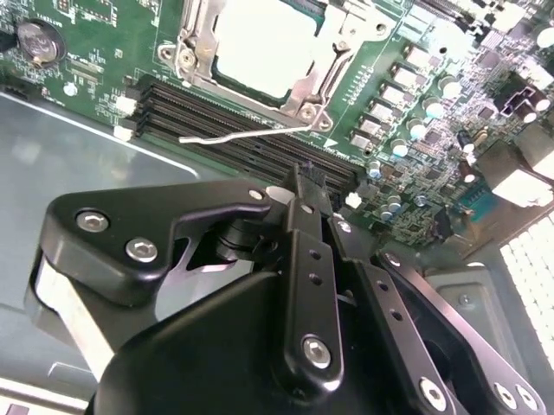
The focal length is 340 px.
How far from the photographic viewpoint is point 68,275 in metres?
0.071

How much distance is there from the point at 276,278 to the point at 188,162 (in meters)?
0.156

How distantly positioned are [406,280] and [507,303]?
103mm

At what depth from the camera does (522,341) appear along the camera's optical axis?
0.161 m

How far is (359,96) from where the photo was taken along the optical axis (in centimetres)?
18.3

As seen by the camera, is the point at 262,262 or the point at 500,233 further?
the point at 500,233

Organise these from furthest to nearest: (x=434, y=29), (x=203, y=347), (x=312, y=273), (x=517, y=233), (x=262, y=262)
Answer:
(x=517, y=233), (x=434, y=29), (x=262, y=262), (x=312, y=273), (x=203, y=347)

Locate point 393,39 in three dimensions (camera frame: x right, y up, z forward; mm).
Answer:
(56, 79, 161)

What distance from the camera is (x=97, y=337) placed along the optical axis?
0.065m

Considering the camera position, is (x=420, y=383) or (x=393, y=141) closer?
(x=420, y=383)

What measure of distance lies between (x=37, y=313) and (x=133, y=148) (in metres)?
0.156

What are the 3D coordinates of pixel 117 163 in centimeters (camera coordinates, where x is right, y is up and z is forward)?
(-9.6, 2.5, 20.6)

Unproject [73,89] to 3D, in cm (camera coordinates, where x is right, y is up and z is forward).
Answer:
(-12.1, 6.9, 20.3)

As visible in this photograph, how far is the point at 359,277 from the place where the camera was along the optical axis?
0.317ft

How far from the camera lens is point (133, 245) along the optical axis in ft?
0.242

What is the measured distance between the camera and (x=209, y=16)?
160 millimetres

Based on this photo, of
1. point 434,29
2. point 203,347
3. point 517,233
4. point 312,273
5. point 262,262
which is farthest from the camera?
point 517,233

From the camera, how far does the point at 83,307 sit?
0.068 m

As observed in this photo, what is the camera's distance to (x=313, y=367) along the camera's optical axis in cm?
6.2

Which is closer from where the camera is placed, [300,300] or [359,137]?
[300,300]

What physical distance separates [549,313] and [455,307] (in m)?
0.039

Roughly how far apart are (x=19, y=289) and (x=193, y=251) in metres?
0.094

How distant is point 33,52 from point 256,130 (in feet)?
0.424
